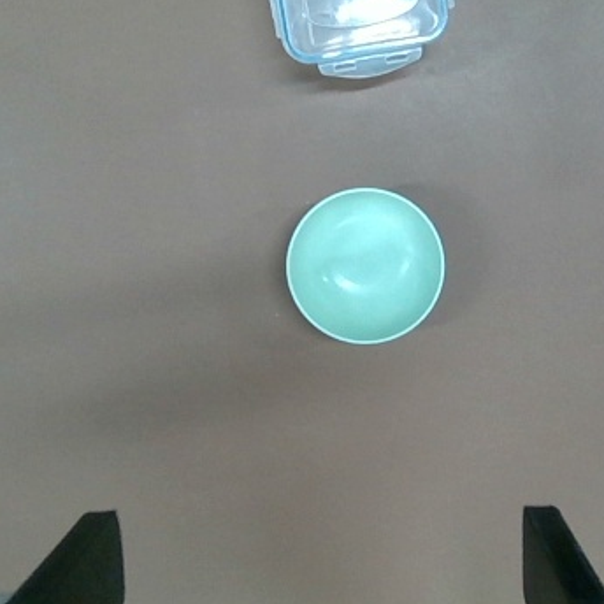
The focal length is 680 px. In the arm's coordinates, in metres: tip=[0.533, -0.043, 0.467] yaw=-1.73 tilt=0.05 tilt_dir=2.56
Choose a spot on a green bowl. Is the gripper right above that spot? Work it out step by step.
Green bowl: at (366, 260)
Spot straight below the gripper: (361, 258)
Offset right in the image ≈ 0.003 m
Offset up in the image ≈ -0.002 m
Image right, in the arm's axes = (cos(yaw), sin(yaw)) = (cos(-1.73), sin(-1.73)) = (-0.159, -0.987)
Image up, in the arm's axes = (-sin(yaw), cos(yaw)) = (0.987, -0.159)
Move = offset right × image right + offset up × image up = 0.003 × (-0.159, -0.987) + (-0.002) × (0.987, -0.159) = (-0.002, -0.003) m
Target = tip + move = (0.533, -0.043) + (-0.002, -0.003) = (0.531, -0.046) m
Length of the move = √((-0.002)² + (-0.003)²) = 0.004 m
Lined up (within 0.02 m)? 0.004 < 0.02, so yes
